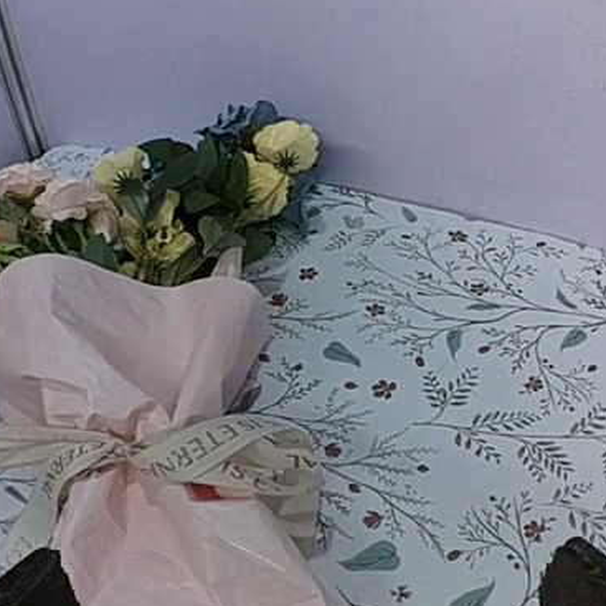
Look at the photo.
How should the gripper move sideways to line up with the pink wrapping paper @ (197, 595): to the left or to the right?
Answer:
left
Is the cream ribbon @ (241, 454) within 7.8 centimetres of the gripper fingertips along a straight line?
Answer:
No.
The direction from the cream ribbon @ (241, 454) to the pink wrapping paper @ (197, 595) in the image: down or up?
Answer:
down
